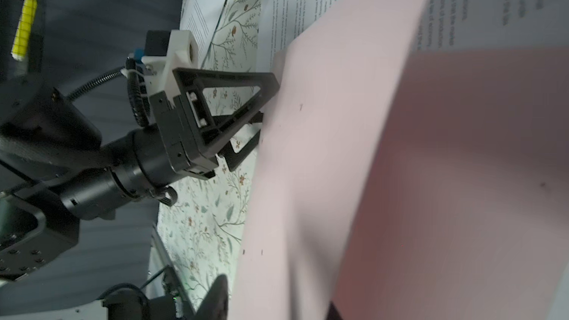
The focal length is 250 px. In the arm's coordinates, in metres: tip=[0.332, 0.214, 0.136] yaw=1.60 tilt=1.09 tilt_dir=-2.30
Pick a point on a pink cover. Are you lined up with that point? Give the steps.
Pink cover: at (501, 127)
Going straight down, the gripper lands at: (419, 247)
Offset right in the image ≈ 0.051 m
Offset up in the image ≈ 0.066 m
Image right, in the arm's axes = (cos(yaw), sin(yaw)) = (cos(1.60), sin(1.60)) = (-0.029, 1.000)
Image up, in the arm's axes = (-sin(yaw), cos(yaw)) = (-1.000, -0.029)
Move = offset right · image right + offset up · image up = 0.051 · (-0.029, 1.000) + 0.066 · (-1.000, -0.029) = (-0.067, 0.049) m
New position = tip + move = (0.332, 0.214) + (-0.067, 0.049) = (0.265, 0.263) m
Length of the move = √((-0.067)² + 0.049²) = 0.083 m
Lined up (within 0.02 m)? 0.083 ≥ 0.02, so no
